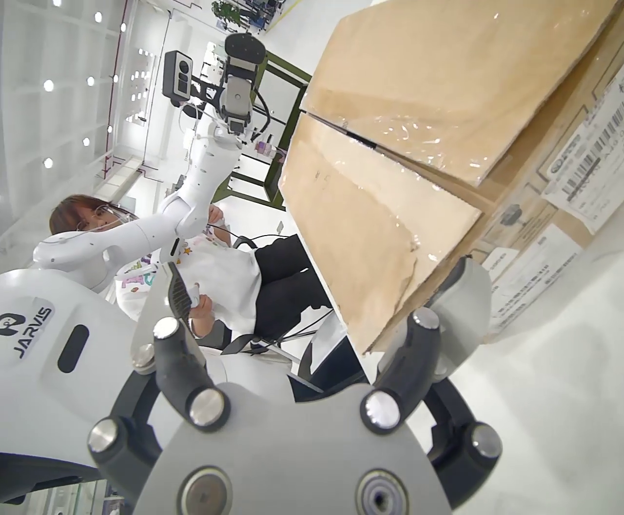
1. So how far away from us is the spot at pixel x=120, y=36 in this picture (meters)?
4.914 m.
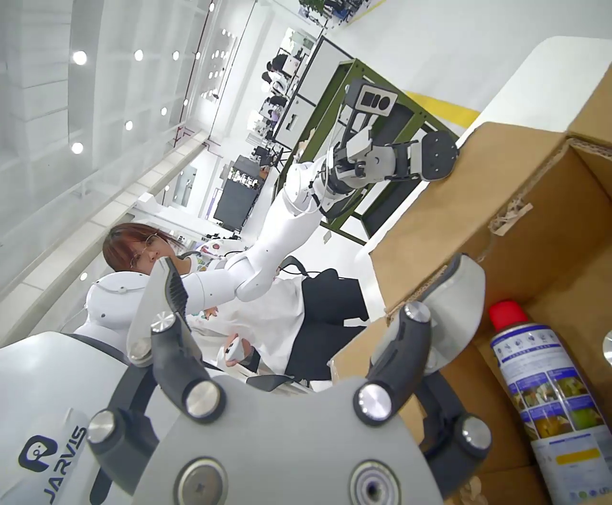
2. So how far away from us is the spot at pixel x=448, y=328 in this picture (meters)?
0.072 m.
